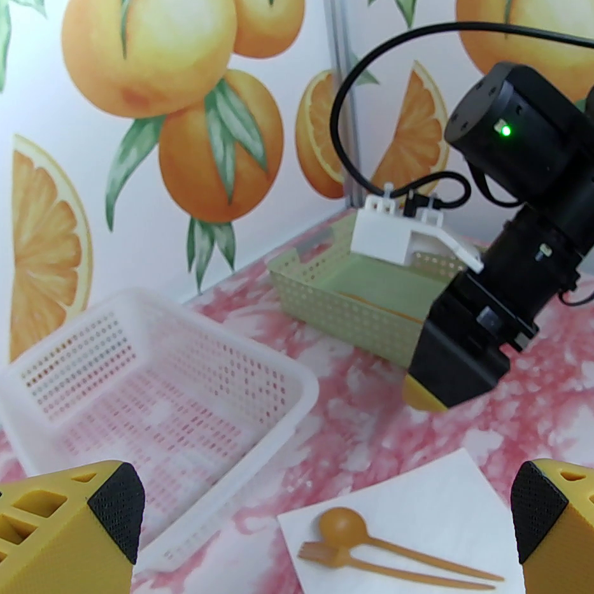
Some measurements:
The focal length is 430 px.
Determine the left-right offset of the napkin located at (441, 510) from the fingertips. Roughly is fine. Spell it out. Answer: twelve centimetres to the right
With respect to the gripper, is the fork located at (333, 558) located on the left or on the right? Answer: right
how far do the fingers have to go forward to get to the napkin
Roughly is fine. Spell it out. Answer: fifteen centimetres
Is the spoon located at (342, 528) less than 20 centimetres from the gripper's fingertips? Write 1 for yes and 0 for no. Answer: 0
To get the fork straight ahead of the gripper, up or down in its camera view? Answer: down
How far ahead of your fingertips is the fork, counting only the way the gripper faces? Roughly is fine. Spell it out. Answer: ten centimetres
